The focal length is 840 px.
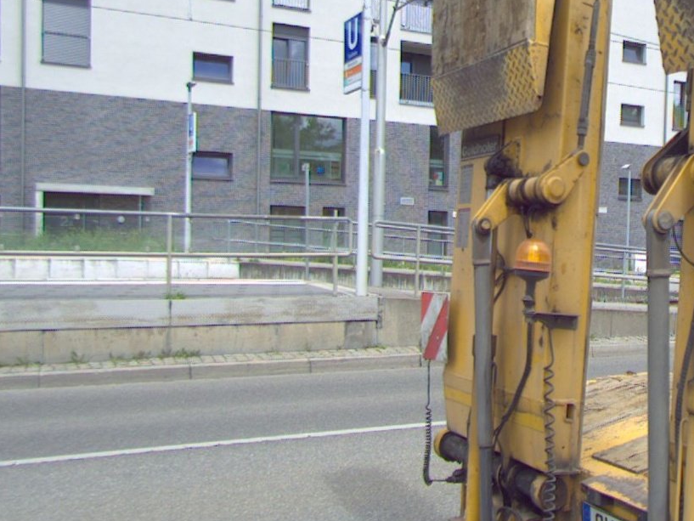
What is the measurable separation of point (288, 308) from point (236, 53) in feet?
76.5

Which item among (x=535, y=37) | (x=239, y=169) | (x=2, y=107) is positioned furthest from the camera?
(x=239, y=169)

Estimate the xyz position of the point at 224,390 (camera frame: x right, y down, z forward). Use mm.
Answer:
(-1073, 1148, 8163)

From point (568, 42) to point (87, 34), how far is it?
1177 inches

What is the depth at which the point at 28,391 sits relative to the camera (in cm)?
824

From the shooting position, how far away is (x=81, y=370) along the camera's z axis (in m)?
9.15

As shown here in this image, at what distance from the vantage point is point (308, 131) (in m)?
37.8

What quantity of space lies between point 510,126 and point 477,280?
1.88 ft

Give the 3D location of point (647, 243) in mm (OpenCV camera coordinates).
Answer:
(776, -42, 2074)

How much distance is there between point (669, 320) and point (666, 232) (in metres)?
0.25

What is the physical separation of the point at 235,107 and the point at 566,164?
30004 millimetres

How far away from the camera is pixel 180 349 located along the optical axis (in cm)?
969

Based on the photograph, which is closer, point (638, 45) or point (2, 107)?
point (638, 45)

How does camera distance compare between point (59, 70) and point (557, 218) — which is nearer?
point (557, 218)

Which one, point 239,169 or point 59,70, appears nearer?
point 59,70

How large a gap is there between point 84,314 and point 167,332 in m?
0.84

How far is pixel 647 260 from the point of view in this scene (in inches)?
81.1

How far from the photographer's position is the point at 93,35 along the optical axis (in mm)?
30554

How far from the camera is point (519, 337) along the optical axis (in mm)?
2822

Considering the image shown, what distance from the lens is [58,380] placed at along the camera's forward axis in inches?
347

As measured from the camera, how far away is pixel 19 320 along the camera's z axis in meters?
9.45

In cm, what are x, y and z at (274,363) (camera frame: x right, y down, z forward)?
(-75, 110, 970)

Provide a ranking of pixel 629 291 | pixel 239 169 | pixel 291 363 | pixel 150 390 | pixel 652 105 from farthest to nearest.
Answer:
pixel 239 169
pixel 291 363
pixel 150 390
pixel 652 105
pixel 629 291
